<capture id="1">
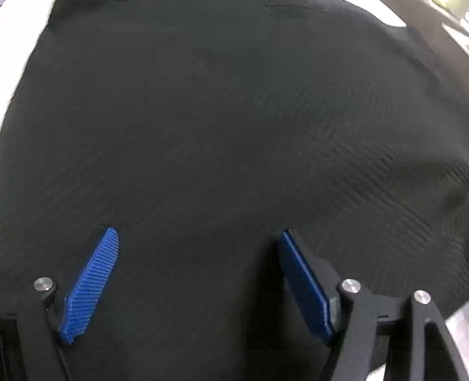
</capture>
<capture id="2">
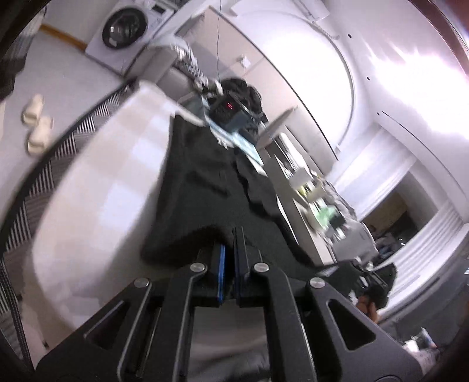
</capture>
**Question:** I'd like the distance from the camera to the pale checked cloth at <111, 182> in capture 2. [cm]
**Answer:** 23.6 cm

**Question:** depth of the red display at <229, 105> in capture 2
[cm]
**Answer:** 126.6 cm

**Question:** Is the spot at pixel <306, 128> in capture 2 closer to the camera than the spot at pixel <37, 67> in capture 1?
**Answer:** Nope

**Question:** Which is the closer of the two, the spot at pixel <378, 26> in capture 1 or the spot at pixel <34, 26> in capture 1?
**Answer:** The spot at pixel <34, 26> in capture 1

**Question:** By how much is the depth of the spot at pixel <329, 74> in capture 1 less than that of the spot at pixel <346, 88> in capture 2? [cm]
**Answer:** 266.3 cm

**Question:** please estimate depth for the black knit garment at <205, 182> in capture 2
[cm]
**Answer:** 39.5 cm

